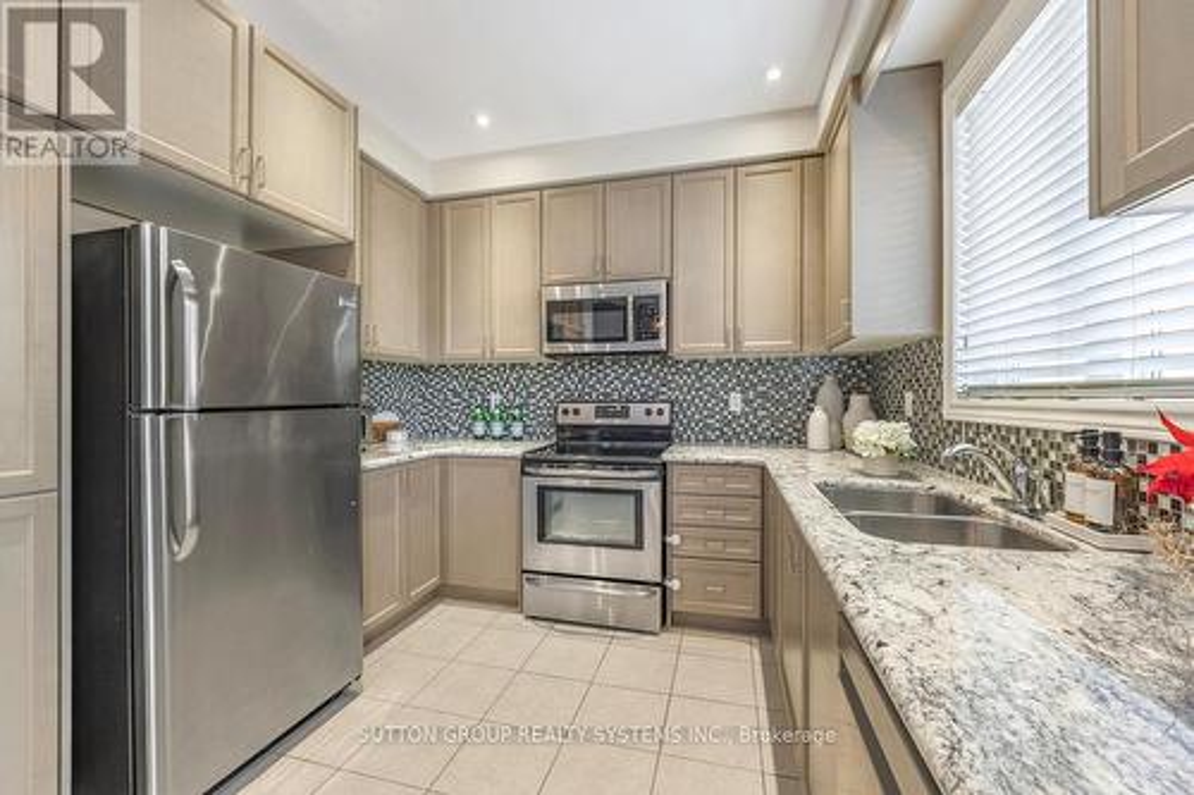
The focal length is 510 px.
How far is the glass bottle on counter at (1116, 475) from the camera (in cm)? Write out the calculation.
Edge pixels: (1097, 432), (1133, 532)
Real span ~ 23.3 cm
Span in the image = sqrt((1133 - 1097)**2 + (532 - 432)**2) = 106 px
Depth = focal length * real span / span in the image = 510 * 23.3 / 106 = 112.1 cm
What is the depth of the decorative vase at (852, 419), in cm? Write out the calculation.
Edge pixels: (865, 393), (851, 448)
Real span ~ 29.8 cm
Span in the image = sqrt((865 - 851)**2 + (448 - 393)**2) = 57 px
Depth = focal length * real span / span in the image = 510 * 29.8 / 57 = 266.6 cm
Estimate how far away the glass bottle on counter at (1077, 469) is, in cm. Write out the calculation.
Edge pixels: (1087, 429), (1071, 519)
Real span ~ 21.2 cm
Span in the image = sqrt((1087 - 1071)**2 + (519 - 429)**2) = 91 px
Depth = focal length * real span / span in the image = 510 * 21.2 / 91 = 118.8 cm
